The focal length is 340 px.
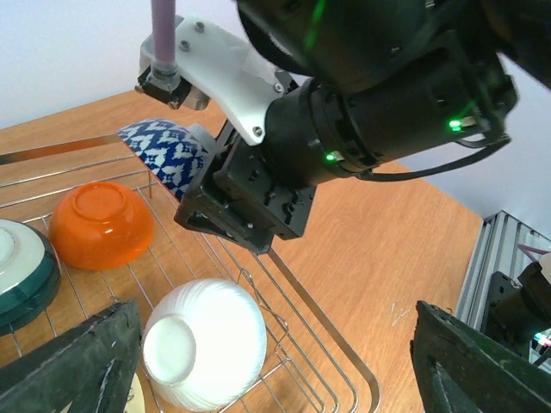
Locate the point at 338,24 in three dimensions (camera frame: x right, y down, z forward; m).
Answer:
(0.020, -0.055, 0.103)

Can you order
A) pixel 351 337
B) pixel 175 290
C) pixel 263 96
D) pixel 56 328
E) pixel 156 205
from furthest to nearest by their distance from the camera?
pixel 156 205
pixel 351 337
pixel 56 328
pixel 175 290
pixel 263 96

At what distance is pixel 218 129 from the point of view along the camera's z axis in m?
0.655

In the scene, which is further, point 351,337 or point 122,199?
point 351,337

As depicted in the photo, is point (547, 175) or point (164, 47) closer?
point (164, 47)

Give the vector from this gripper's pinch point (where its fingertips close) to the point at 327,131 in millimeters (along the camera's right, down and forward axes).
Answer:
(26, -69, 67)

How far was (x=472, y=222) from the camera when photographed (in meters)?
0.700

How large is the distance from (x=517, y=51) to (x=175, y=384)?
0.967 ft

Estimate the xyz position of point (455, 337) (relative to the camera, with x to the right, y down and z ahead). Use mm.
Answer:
(39, 29, 72)

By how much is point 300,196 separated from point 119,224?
254 mm

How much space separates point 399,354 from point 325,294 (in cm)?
12.5

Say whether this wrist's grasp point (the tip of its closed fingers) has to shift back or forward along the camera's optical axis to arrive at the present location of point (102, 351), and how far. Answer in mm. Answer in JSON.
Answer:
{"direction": "back", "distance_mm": 19}

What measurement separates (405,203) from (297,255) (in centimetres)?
29.1

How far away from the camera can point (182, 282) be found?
428mm

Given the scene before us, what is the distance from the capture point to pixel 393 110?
142 mm

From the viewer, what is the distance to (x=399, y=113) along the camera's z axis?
5.55 inches

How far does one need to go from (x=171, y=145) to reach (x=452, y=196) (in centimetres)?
73.2

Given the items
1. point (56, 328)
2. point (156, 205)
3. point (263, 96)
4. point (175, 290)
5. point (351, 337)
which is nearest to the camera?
point (263, 96)

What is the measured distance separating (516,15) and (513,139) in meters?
0.684

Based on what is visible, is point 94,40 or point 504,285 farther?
point 504,285

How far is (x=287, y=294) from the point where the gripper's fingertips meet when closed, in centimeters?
37.7

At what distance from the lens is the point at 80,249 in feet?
1.195

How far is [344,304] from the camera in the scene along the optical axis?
0.476 meters

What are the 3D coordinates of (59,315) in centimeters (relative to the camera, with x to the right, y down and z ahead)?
(-23.1, 12.1, 36.2)

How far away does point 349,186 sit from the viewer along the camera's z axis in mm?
656

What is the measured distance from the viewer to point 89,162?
0.511m

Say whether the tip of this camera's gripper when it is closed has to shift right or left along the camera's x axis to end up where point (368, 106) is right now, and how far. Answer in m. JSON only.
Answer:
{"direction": "right", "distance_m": 0.041}
